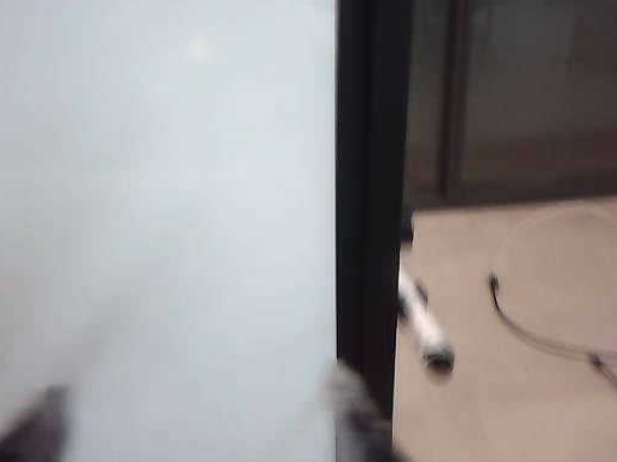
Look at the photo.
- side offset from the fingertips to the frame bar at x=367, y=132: 2.6 inches to the right
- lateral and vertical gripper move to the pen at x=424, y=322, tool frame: 4.2 inches to the right / 6.5 inches down
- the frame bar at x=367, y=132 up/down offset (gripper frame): 2.1 inches down
